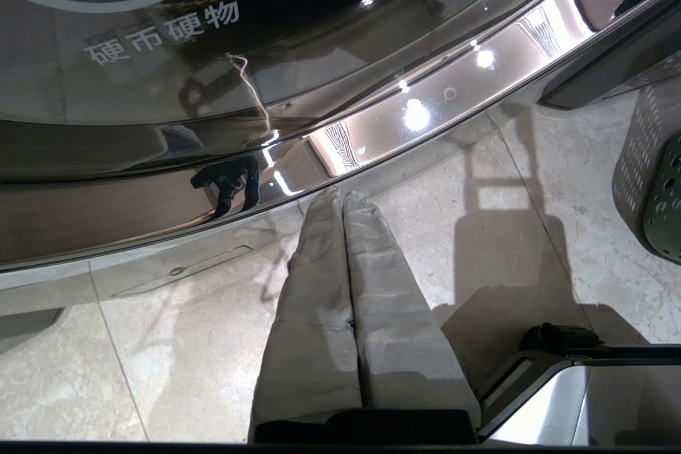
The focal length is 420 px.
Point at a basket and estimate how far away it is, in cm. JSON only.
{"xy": [678, 196], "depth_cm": 56.9}
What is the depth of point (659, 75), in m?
0.644
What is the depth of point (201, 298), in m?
0.622
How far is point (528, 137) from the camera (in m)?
0.654
